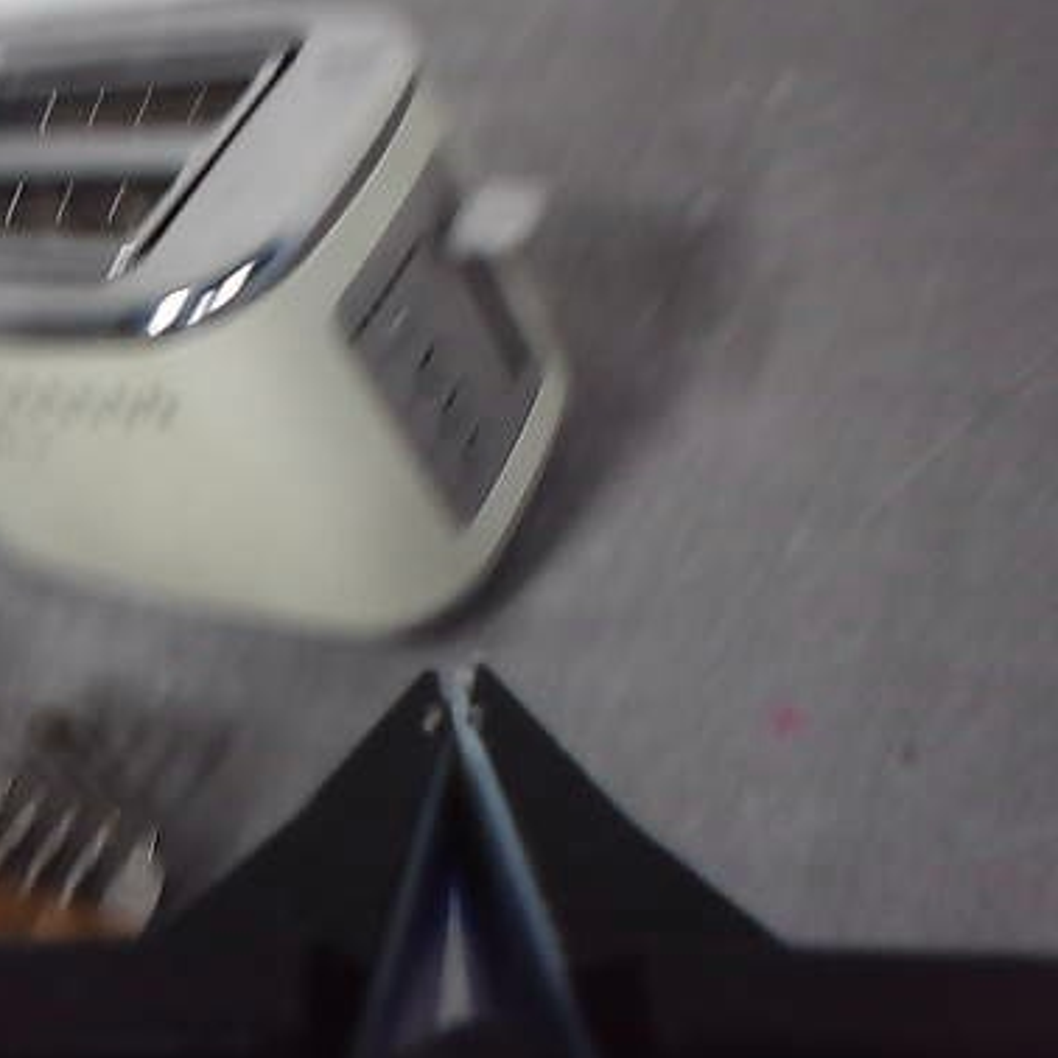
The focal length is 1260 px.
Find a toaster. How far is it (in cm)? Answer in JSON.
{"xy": [163, 278], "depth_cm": 34.5}
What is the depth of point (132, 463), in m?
0.399
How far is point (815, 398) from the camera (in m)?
0.469
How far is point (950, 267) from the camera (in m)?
0.489
